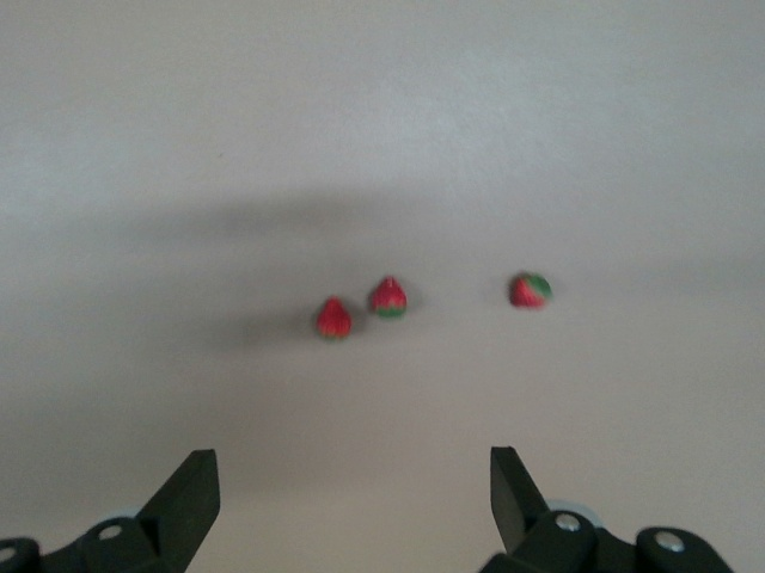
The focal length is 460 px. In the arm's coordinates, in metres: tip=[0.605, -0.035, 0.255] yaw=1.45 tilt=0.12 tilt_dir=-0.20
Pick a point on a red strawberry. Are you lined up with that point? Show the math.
Red strawberry: at (332, 321)
Going straight down, the gripper lands at: (373, 284)
Error right in the image ~ -0.037 m
Error up in the image ~ -0.031 m
Image right, in the arm's axes = (cos(yaw), sin(yaw)) = (cos(1.45), sin(1.45)) = (0.121, 0.993)
Image up, in the arm's axes = (-sin(yaw), cos(yaw)) = (-0.993, 0.121)
Move = error right * image right + error up * image up = -0.037 * (0.121, 0.993) + (-0.031) * (-0.993, 0.121) = (0.026, -0.040) m
Target = tip + move = (0.605, -0.035) + (0.026, -0.040) = (0.631, -0.075) m
Distance to move = sqrt(0.026**2 + (-0.040)**2) = 0.048 m
Lined up (within 0.02 m)? 0.048 >= 0.02, so no
